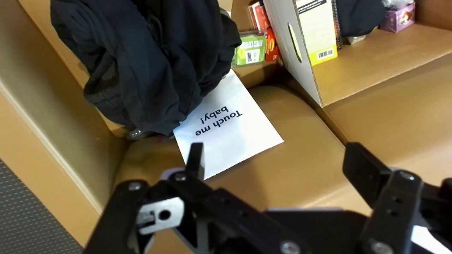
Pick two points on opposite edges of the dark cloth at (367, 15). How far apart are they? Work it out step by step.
True size ≈ 12.8 cm
Edge pixels: (338, 19), (385, 13)
Apparent size = √((385 − 338)² + (19 − 13)²) = 47 px
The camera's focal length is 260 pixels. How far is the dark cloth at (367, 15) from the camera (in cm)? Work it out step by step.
Depth = focal length × true size ÷ apparent size = 260 × 12.8 ÷ 47 = 70.8 cm
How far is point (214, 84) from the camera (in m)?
0.645
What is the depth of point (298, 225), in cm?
8.8
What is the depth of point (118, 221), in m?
0.087
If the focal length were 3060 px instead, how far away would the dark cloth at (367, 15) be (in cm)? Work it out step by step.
Depth = focal length × true size ÷ apparent size = 3060 × 12.8 ÷ 47 = 833.4 cm
